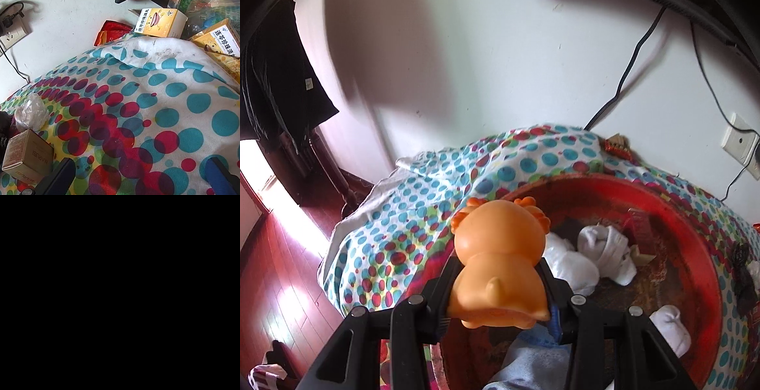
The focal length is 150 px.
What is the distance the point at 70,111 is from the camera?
0.206m

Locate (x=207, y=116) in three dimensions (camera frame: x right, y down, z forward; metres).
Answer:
(0.078, 0.015, 0.120)

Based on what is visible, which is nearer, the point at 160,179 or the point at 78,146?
the point at 160,179

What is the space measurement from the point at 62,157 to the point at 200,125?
14.6cm

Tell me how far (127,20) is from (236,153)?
34.8 centimetres

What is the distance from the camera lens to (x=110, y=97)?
198 mm

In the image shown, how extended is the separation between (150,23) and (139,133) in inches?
7.20

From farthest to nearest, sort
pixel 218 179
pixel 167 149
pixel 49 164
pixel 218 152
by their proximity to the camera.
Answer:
pixel 49 164 → pixel 167 149 → pixel 218 152 → pixel 218 179

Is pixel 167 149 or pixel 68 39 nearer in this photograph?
pixel 167 149

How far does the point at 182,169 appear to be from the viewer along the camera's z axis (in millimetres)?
105

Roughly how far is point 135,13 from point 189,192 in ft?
1.177

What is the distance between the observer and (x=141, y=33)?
0.830 ft

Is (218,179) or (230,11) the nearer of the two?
(218,179)

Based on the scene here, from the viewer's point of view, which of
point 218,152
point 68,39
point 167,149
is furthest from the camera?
point 68,39

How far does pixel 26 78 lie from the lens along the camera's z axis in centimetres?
36.3

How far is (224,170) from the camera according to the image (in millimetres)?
72

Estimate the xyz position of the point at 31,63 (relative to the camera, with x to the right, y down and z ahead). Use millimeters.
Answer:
(-230, -93, 344)

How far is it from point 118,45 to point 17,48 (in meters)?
0.268

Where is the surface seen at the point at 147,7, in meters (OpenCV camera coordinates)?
(0.058, -0.219, 0.324)

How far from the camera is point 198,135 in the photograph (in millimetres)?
117

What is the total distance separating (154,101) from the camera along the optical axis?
0.554ft

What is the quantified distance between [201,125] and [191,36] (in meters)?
0.168

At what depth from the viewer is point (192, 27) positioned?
0.219 meters
